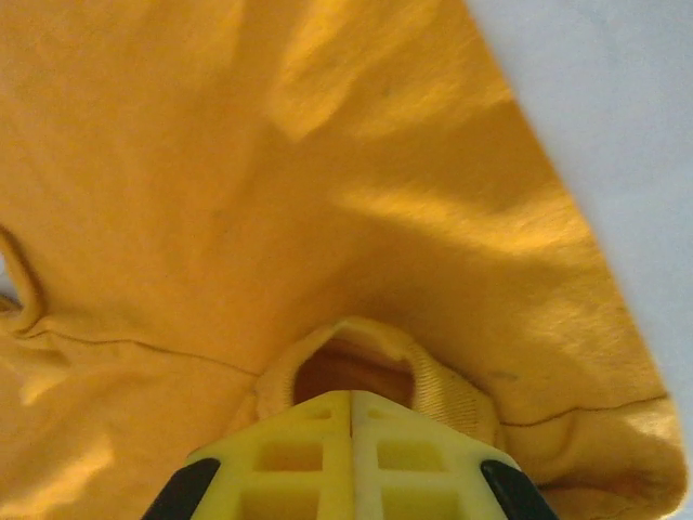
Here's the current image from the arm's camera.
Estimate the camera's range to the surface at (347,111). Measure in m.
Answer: 0.108 metres
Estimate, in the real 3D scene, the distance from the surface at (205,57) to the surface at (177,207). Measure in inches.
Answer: 1.8 inches
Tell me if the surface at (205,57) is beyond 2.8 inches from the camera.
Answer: Yes
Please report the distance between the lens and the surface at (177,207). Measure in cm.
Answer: 13.3 centimetres
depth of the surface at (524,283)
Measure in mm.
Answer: 114 millimetres
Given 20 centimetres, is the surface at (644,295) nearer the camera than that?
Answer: Yes
